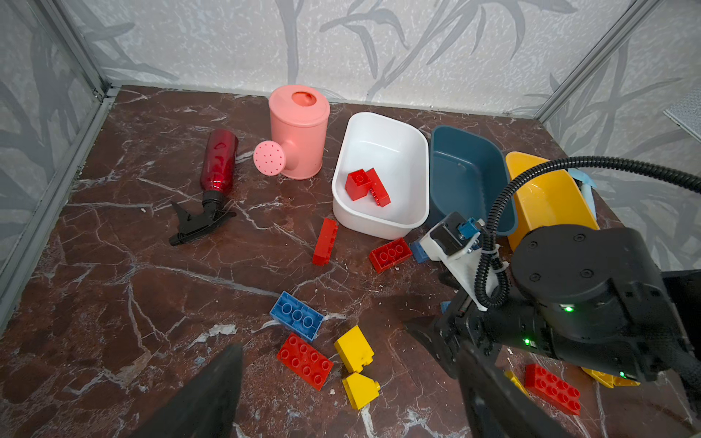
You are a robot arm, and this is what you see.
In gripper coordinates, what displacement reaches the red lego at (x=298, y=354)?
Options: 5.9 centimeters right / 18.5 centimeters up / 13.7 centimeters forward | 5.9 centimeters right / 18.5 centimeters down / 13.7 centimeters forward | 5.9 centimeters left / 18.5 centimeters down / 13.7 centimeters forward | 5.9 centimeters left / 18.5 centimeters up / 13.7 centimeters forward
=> 5.9 centimeters left / 18.5 centimeters down / 13.7 centimeters forward
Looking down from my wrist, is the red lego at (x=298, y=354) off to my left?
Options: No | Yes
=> Yes
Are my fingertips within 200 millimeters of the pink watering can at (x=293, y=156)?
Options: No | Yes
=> No
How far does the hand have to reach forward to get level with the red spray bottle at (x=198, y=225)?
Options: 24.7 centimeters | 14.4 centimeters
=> 24.7 centimeters
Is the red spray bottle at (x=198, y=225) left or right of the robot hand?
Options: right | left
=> left
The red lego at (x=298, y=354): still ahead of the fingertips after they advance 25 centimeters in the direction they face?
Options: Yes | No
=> No
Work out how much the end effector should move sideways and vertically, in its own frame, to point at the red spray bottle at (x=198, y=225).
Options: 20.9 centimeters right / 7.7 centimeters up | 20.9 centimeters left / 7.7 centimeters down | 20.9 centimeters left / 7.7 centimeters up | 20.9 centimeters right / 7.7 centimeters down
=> 20.9 centimeters left / 7.7 centimeters down
